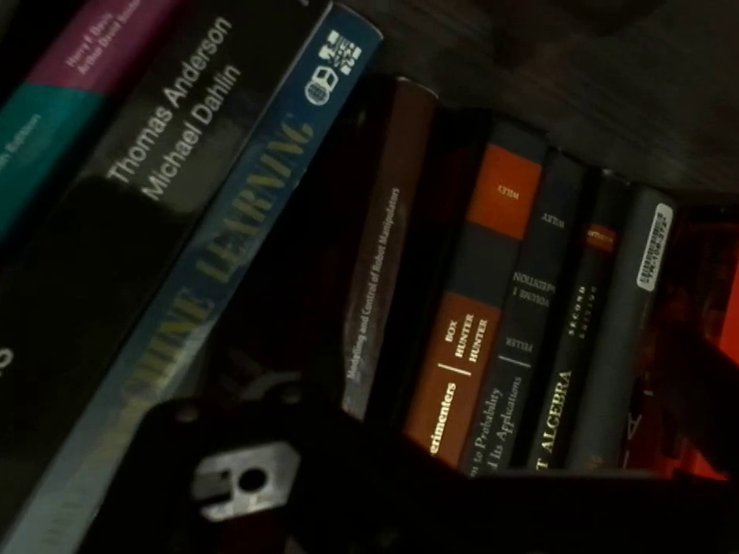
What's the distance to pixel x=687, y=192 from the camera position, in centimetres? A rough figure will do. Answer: 28
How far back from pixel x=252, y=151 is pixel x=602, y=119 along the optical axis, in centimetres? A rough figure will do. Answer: 4
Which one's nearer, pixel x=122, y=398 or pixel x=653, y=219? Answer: pixel x=122, y=398
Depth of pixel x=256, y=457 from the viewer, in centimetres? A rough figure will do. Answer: 11
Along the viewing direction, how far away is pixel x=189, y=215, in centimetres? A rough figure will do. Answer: 18
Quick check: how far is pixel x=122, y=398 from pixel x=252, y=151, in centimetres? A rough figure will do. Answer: 9
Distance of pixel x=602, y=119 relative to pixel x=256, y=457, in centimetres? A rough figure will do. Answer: 20
